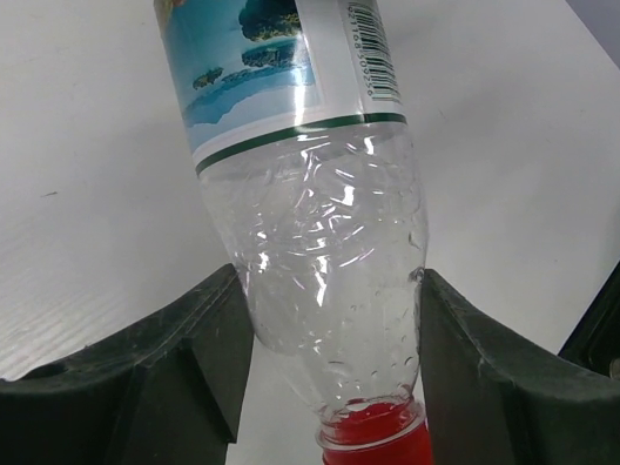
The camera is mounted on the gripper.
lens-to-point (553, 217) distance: 45 cm.
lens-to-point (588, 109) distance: 53 cm.
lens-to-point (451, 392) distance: 8 cm.
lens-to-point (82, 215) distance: 30 cm.
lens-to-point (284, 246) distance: 12 cm.
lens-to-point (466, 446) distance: 7 cm.
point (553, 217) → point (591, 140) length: 13 cm.
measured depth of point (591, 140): 51 cm.
